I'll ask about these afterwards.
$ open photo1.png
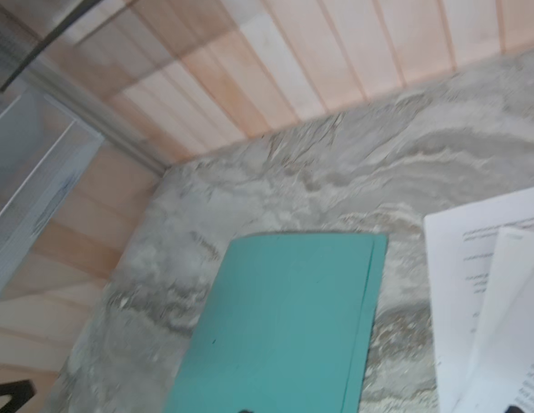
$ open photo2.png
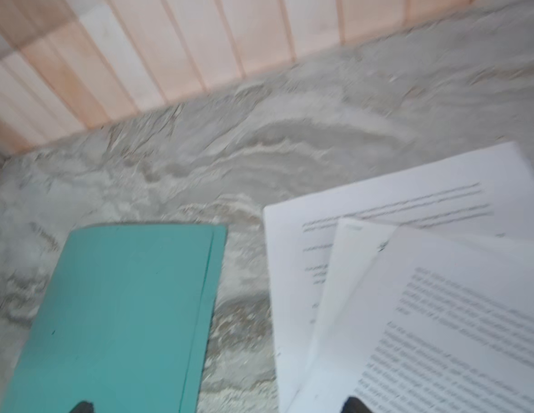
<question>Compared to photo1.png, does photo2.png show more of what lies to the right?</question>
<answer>Yes.</answer>
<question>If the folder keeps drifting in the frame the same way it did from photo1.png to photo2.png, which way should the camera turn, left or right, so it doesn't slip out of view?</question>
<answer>Left.</answer>
